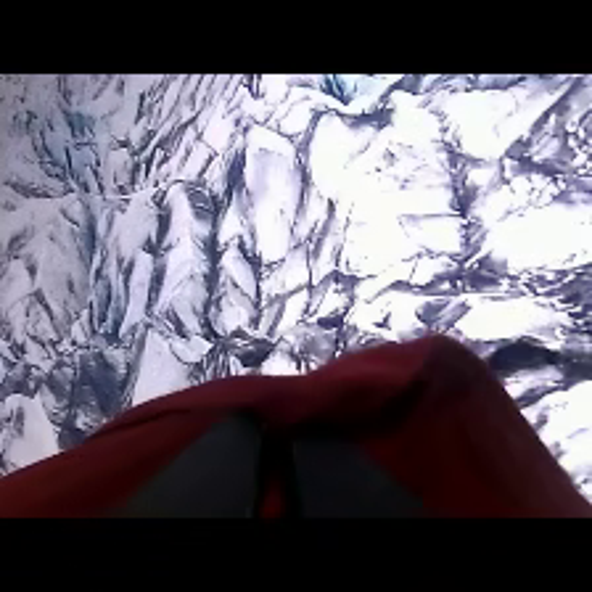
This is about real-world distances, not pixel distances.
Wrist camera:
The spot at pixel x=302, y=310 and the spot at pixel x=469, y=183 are 8.3 centimetres apart.
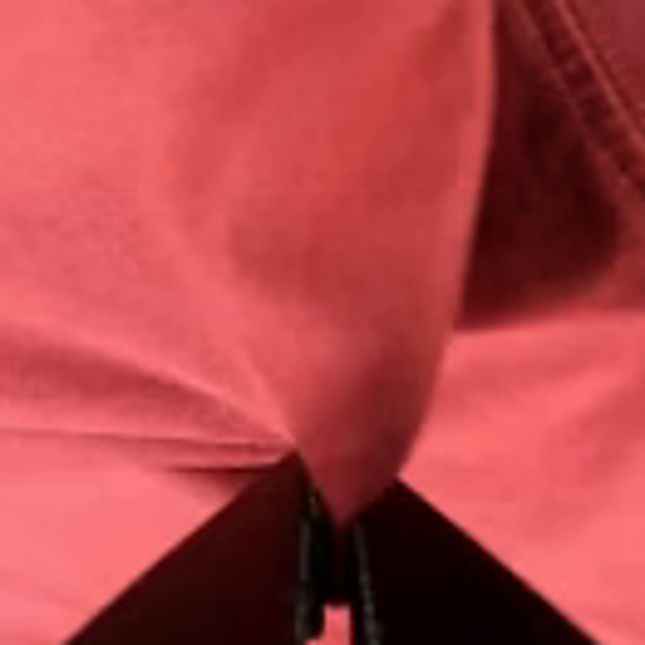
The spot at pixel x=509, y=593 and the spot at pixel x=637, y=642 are 16.8 centimetres apart.
